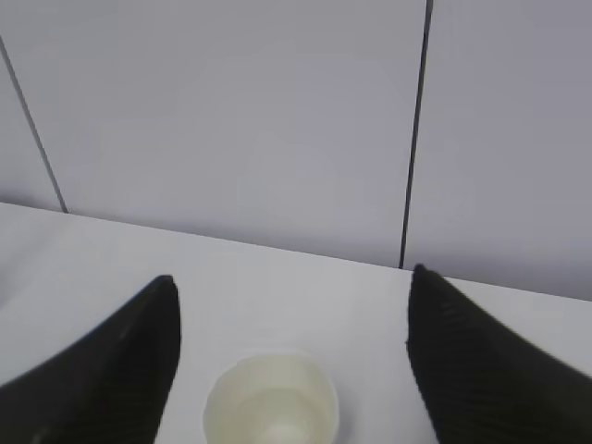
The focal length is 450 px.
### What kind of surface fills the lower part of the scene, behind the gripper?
A plain, flat white surface

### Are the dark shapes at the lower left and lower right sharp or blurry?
Blurry

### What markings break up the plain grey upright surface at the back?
Thin dark vertical lines

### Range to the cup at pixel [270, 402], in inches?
The distance between the camera and the cup at pixel [270, 402] comes out to 11.8 inches.

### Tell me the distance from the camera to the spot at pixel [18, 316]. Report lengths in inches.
The distance from the camera to the spot at pixel [18, 316] is 16.6 inches.

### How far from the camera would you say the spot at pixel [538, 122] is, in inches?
The spot at pixel [538, 122] is at a depth of 13.8 inches.

